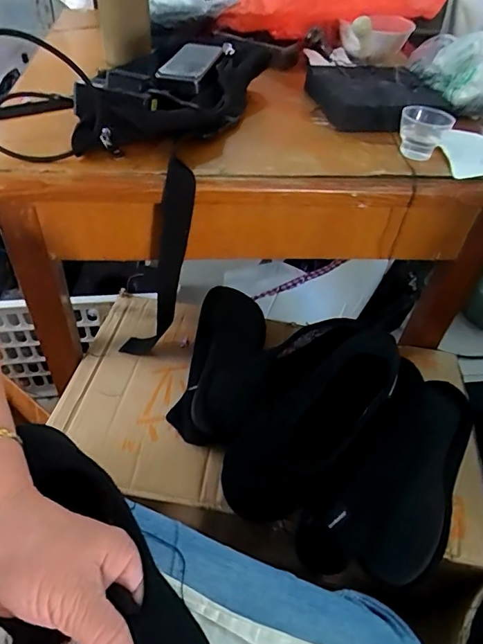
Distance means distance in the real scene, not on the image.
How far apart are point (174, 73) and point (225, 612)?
0.516 m

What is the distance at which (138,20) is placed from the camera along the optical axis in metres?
0.629

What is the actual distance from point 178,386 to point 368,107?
41.9 cm

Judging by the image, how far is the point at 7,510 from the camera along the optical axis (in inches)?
9.49

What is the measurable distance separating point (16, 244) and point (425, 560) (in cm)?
56.0

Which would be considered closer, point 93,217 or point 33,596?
point 33,596

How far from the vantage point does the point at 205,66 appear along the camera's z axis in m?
0.520

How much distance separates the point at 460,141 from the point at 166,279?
38.1cm

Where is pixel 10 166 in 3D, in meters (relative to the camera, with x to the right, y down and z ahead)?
(-0.224, -0.151, 0.441)

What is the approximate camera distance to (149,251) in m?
0.521

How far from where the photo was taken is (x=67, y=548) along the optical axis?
24.2cm

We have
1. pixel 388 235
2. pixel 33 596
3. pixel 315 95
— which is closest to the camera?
pixel 33 596

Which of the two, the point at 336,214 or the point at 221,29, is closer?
the point at 336,214

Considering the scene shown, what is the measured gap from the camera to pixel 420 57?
64.8 centimetres

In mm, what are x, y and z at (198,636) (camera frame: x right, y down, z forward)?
(-26, 191, 276)

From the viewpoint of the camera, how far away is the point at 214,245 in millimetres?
532

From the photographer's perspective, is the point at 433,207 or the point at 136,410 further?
the point at 136,410

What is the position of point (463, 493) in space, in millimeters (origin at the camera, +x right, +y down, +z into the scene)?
(263, 202, 536)

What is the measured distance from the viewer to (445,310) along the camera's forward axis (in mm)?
670

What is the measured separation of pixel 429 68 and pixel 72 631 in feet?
2.205

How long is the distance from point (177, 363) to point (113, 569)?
38.7 centimetres

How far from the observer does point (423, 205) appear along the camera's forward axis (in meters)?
0.501

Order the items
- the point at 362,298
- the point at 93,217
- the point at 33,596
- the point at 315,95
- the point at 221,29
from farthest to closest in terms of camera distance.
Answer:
the point at 362,298, the point at 221,29, the point at 315,95, the point at 93,217, the point at 33,596
